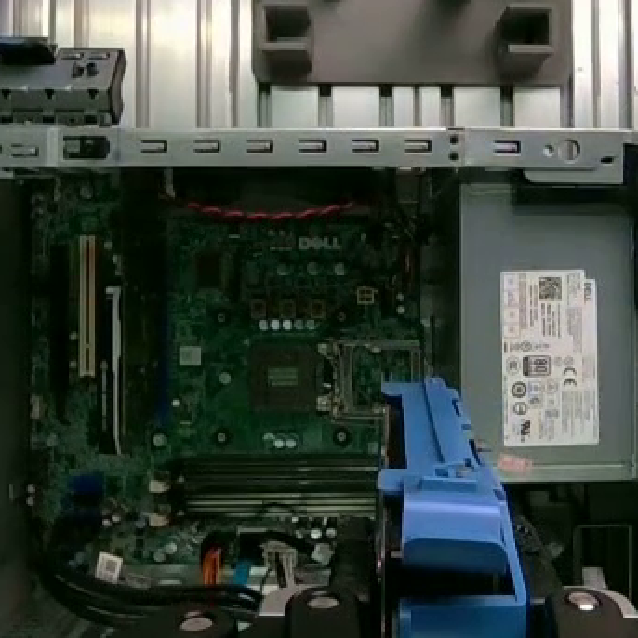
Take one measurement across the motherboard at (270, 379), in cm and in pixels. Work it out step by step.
Actual size ~ 23.1 cm
Endpoints: (33, 378), (405, 381)
Size in the image = sqrt((405 - 33)**2 + (381 - 378)**2) = 372 px
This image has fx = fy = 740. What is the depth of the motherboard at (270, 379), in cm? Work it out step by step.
Depth = focal length * actual size / size in the image = 740 * 23.1 / 372 = 46.0 cm
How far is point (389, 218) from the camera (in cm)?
46.3
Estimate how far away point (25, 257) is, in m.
0.453
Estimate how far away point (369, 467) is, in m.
0.462
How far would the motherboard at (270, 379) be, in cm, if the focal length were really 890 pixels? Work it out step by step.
Depth = focal length * actual size / size in the image = 890 * 23.1 / 372 = 55.3 cm
